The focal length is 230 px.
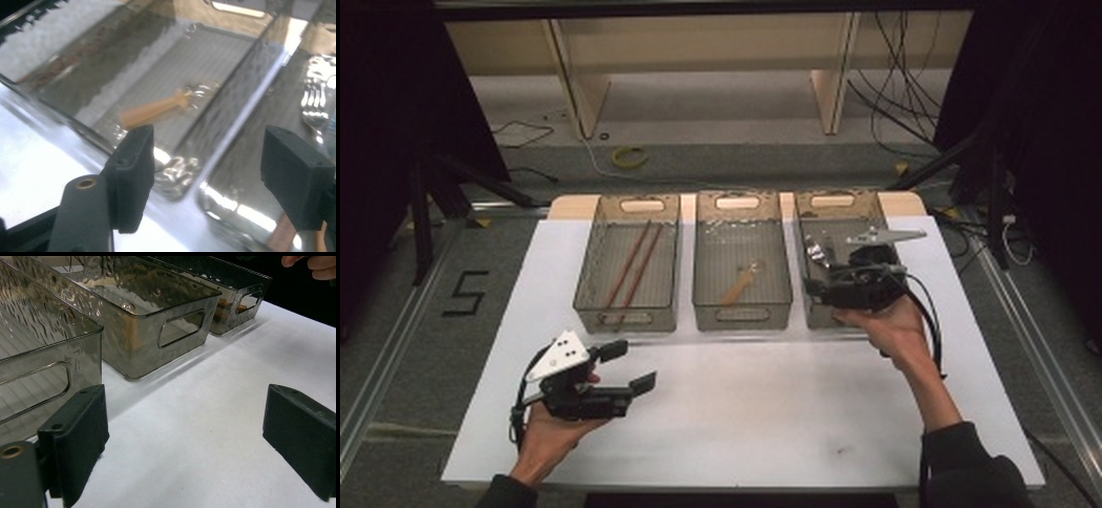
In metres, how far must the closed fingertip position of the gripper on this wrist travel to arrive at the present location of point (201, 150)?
0.092

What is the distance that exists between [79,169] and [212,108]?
0.169 m

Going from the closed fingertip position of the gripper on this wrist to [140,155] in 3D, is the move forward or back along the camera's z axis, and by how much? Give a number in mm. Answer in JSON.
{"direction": "back", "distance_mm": 33}

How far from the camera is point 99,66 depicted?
264 millimetres

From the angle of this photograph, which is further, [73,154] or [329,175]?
[73,154]

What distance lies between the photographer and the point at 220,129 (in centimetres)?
22.1

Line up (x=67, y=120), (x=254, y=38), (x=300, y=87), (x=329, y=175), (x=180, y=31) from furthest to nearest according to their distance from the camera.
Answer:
1. (x=180, y=31)
2. (x=254, y=38)
3. (x=300, y=87)
4. (x=67, y=120)
5. (x=329, y=175)

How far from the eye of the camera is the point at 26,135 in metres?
0.309

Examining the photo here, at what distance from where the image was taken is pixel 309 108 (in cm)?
23.6

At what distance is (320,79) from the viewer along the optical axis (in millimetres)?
255

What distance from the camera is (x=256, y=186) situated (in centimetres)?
20.4

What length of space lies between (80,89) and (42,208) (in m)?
0.129

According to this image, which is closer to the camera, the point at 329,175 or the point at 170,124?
the point at 329,175

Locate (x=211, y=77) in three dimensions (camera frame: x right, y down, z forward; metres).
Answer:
(0.057, -0.064, 0.294)

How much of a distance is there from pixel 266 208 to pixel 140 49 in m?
0.247

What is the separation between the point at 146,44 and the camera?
0.322 meters

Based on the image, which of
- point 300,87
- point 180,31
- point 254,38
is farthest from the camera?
point 180,31

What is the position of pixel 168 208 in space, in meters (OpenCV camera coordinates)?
(0.001, 0.077, 0.213)

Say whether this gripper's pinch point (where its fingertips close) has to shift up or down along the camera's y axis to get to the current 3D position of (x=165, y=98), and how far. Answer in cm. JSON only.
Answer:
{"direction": "up", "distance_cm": 4.4}

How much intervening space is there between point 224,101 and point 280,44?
14.8 centimetres

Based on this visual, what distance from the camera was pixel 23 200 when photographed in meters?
0.255

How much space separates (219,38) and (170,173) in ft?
0.821

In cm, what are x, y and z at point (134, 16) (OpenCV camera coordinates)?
(-4.4, -14.8, 31.1)

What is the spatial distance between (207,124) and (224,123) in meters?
0.043

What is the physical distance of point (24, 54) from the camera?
0.376 meters

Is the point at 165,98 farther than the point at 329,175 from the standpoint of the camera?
Yes

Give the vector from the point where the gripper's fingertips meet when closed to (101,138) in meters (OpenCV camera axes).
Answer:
(-0.069, 0.001, 0.068)
